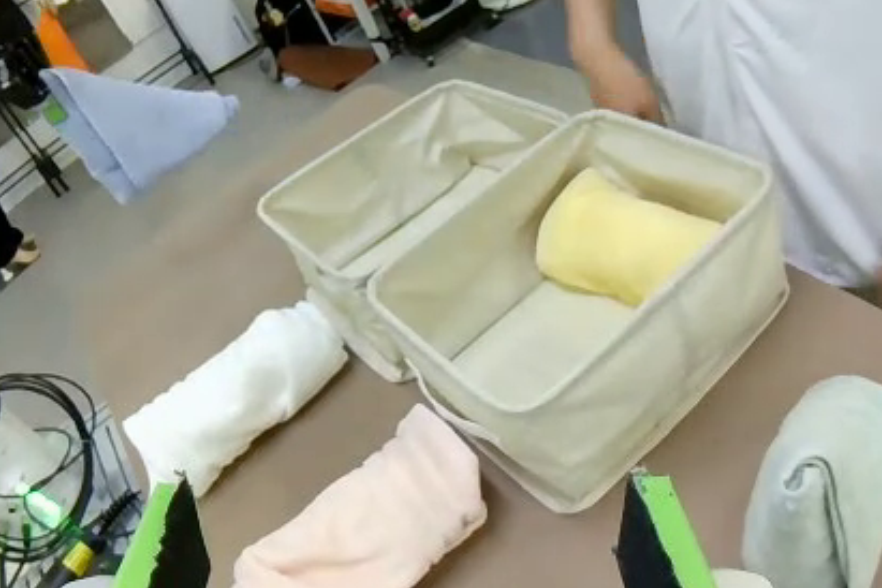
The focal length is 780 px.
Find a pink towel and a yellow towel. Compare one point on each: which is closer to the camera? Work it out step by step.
Pink towel: at (325, 576), depth ≈ 53.2 cm
Yellow towel: at (612, 243), depth ≈ 64.2 cm
Comparison: 53.2 < 64.2
Closer to the camera: pink towel
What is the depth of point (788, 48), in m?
0.583
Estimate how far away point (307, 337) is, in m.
0.728
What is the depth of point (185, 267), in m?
1.050
